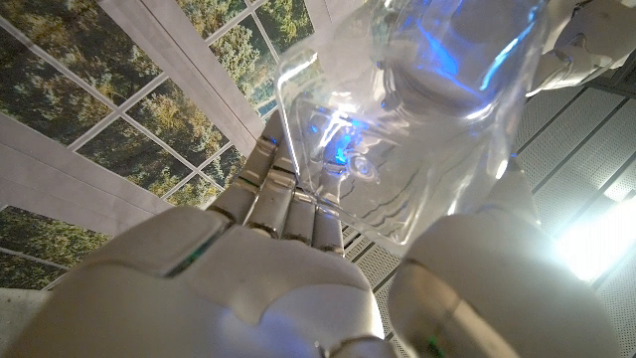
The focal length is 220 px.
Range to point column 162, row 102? 0.471 m
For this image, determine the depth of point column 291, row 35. 0.527 m
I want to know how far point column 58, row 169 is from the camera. 0.441 m
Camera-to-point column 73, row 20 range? 0.350 m
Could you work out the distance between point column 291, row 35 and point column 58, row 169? 0.549 m
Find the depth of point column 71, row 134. 0.422 m
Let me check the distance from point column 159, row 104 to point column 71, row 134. 0.157 m
